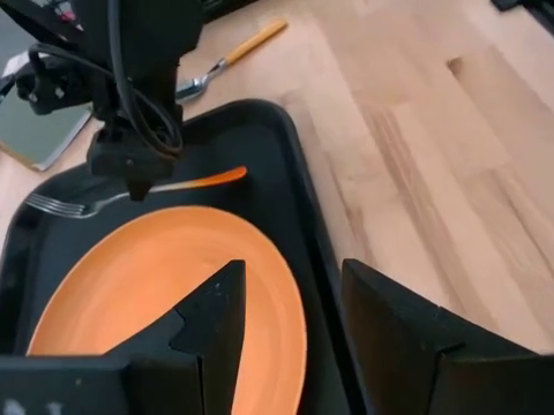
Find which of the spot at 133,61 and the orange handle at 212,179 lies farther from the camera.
The orange handle at 212,179.
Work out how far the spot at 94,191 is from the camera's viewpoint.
Approx. 438 mm.
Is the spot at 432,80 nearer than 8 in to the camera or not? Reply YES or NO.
NO.
